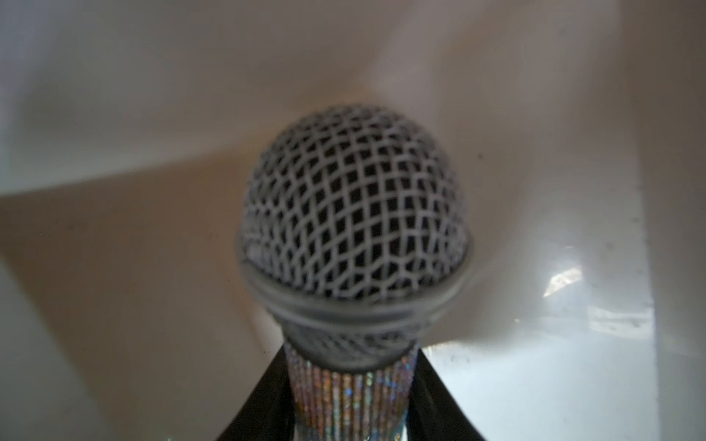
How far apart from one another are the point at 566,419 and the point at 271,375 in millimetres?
105

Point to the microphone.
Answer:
(353,229)

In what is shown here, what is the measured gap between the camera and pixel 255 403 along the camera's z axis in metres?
0.064

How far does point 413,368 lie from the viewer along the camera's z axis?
76 mm

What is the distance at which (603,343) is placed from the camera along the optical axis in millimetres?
76

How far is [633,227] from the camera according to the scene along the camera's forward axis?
6.3 cm

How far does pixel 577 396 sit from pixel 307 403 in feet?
0.302

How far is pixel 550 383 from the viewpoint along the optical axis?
3.44 inches

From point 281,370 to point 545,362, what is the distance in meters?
0.090

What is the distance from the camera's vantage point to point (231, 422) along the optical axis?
0.195 feet

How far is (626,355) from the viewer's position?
7.5cm

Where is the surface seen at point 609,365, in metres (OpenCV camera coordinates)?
(0.082, 0.044, 0.078)

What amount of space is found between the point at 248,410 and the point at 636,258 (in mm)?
108

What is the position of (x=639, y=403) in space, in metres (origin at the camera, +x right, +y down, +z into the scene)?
(0.091, 0.055, 0.078)

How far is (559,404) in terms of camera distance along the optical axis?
88mm
